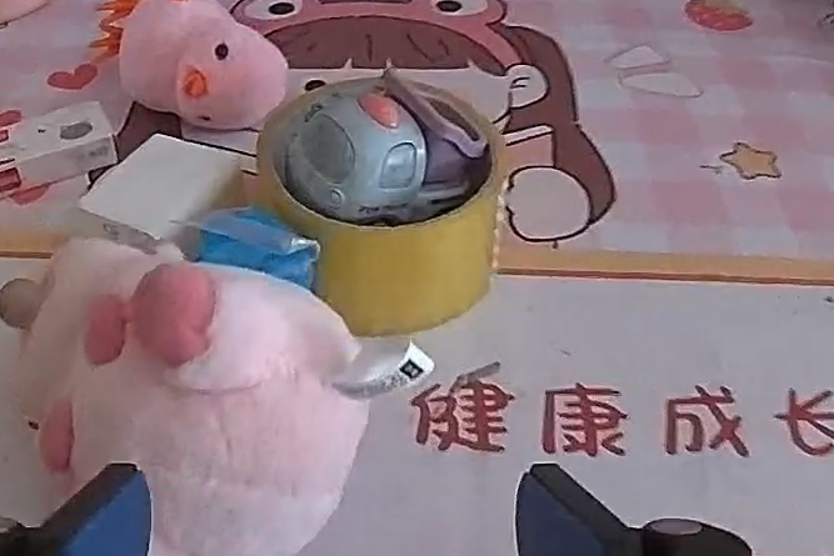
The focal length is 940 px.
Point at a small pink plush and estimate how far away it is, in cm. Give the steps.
Location: (198, 55)
Opposite edges: (150, 107), (223, 9)
Apparent span = √((223 - 150)² + (107 - 9)²) = 122 px
Actual span ≈ 5.0 cm
Distance = focal length × actual span / apparent span = 940 × 5.0 / 122 = 38.5 cm
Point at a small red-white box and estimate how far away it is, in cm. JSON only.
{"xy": [48, 150], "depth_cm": 35.9}
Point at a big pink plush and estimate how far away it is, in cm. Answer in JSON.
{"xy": [198, 417], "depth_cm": 19.4}
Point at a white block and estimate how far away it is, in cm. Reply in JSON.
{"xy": [160, 188], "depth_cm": 31.5}
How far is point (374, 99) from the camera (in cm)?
28.5
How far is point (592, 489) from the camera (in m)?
0.247
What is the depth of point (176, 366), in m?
0.192
